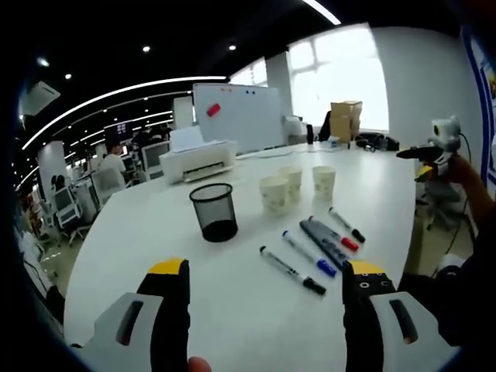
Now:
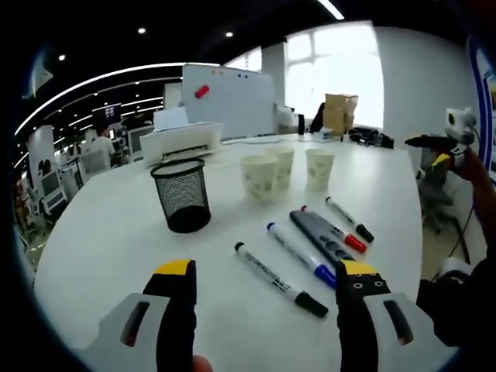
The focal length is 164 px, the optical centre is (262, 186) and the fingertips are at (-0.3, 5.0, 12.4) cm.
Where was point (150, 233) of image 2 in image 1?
[186, 243]
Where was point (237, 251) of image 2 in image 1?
[261, 252]
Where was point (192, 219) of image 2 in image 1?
[223, 230]
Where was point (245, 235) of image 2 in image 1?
[266, 241]
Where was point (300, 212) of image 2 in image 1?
[307, 221]
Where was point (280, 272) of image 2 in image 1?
[292, 266]
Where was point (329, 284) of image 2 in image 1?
[329, 274]
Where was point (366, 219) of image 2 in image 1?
[366, 225]
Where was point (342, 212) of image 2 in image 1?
[342, 220]
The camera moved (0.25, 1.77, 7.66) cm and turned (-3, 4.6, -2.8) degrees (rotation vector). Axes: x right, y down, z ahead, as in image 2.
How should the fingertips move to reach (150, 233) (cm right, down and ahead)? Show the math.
Match in image 1: (186, 243)
Lens distortion: too large to triangulate
Depth by eye: about 22.0 cm
Right of the camera: about -18.8 cm
Down from the camera: about 7.9 cm
From the fingertips = (right, down, depth) - fingertips = (-18.8, 7.9, 22.0) - (-0.3, 5.0, 12.4) = (-18.5, 2.9, 9.6) cm
If I closed now, would that point be between the fingertips? no
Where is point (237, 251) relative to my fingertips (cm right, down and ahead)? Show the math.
Match in image 1: (261, 252)
Lens distortion: small
With the camera's turn undone = (261, 252) rotated by (3, -4.6, 2.8) degrees = (245, 242)
Disparity in y = 242 - 251 = -9 px, too small to triangulate
Depth by eye: about 19.1 cm
Right of the camera: about -3.1 cm
Down from the camera: about 8.1 cm
From the fingertips = (right, down, depth) - fingertips = (-3.1, 8.1, 19.1) - (-0.3, 5.0, 12.4) = (-2.8, 3.1, 6.7) cm
If I closed now, would that point be between the fingertips? no
